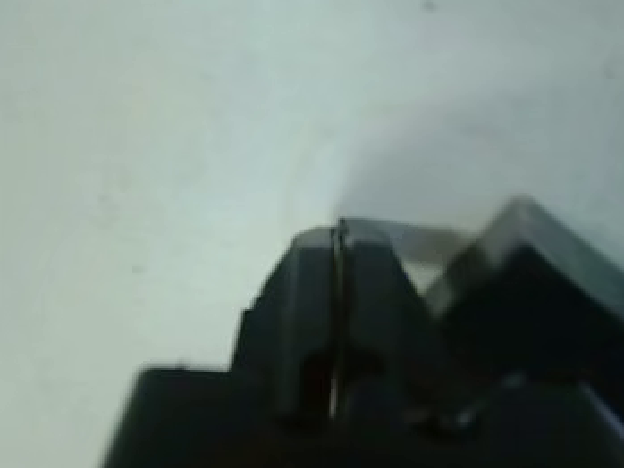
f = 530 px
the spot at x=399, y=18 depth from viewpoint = 10.5 centimeters
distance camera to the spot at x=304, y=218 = 12.4 centimeters
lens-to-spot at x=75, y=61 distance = 13.5 centimeters
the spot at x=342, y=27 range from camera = 10.9 centimeters
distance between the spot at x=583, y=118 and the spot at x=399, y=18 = 3.9 centimeters
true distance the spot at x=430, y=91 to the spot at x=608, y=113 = 3.3 centimeters
